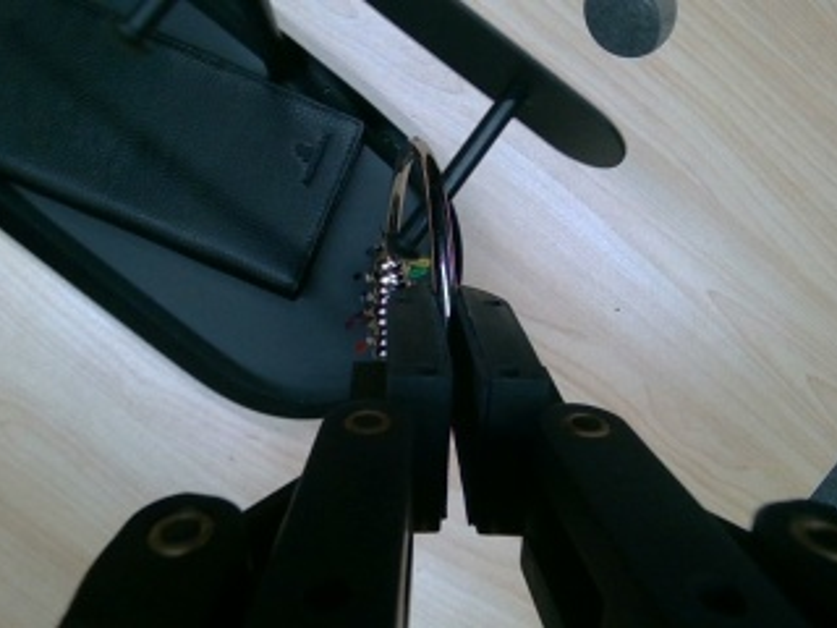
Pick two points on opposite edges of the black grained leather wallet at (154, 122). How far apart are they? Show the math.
Actual span ≈ 9.2 cm
Opposite edges: (112, 219), (187, 47)
Span in pixels = √((187 - 112)² + (219 - 47)²) = 188 px
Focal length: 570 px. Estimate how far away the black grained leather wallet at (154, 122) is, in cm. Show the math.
Distance from the camera = focal length × actual span / span in pixels = 570 × 9.2 / 188 = 27.9 cm
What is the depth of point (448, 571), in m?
0.313
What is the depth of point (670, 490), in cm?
6.1
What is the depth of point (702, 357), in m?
0.312
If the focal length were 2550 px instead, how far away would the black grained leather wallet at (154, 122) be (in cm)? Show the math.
Distance from the camera = focal length × actual span / span in pixels = 2550 × 9.2 / 188 = 124.8 cm
